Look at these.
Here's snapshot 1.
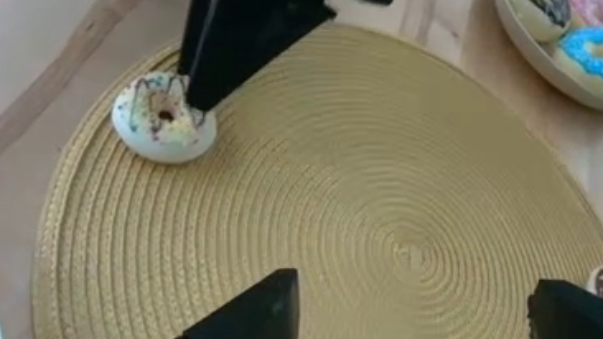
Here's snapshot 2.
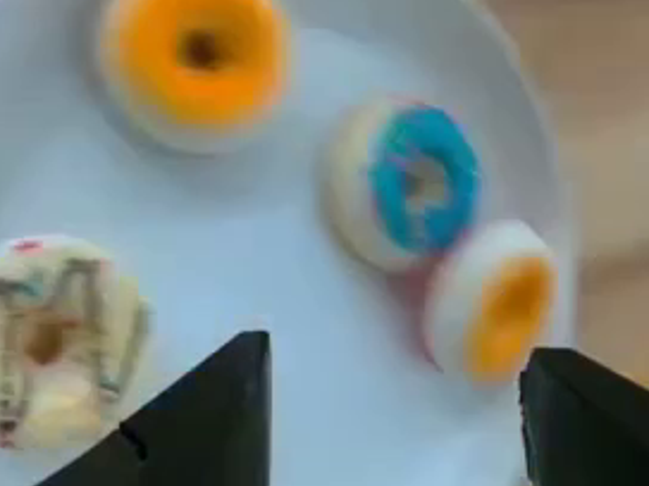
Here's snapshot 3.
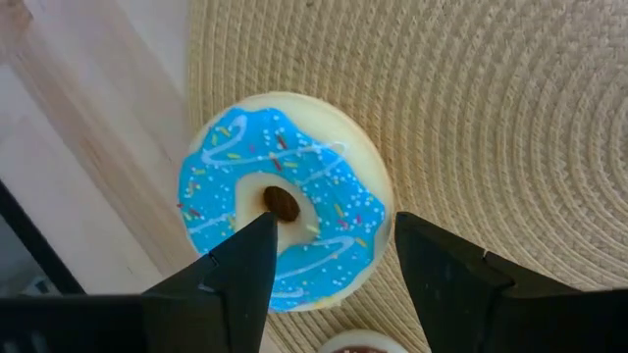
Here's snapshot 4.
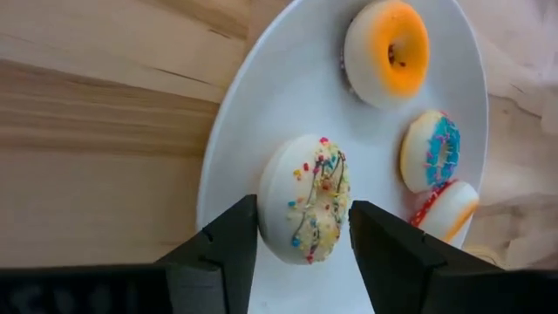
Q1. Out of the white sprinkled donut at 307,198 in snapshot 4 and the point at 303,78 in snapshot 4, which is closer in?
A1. the white sprinkled donut at 307,198 in snapshot 4

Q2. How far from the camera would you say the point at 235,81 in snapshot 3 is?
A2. about 5.2 inches

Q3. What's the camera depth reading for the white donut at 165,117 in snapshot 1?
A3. about 10.8 inches

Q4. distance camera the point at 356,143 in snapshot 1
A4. about 13.1 inches

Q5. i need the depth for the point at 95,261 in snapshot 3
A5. about 7.4 inches

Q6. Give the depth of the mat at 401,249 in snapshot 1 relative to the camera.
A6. about 11.8 inches

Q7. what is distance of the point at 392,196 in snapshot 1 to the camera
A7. about 12.6 inches

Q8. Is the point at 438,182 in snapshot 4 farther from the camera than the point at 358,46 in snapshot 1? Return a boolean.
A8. false

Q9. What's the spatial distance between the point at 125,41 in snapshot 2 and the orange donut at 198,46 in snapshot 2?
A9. about 0.7 inches

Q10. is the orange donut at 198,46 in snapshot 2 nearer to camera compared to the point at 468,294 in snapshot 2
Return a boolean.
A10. true

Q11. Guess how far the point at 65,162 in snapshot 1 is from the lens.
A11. about 10.3 inches

